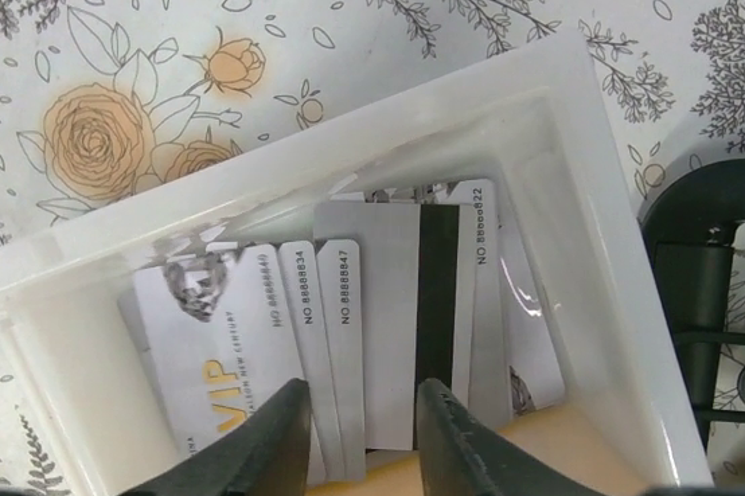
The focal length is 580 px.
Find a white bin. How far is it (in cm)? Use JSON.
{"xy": [61, 270], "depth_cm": 13.1}
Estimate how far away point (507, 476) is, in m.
0.082
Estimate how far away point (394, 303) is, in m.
0.200
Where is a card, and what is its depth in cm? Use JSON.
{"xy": [338, 254], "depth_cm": 19.9}
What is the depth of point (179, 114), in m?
0.199
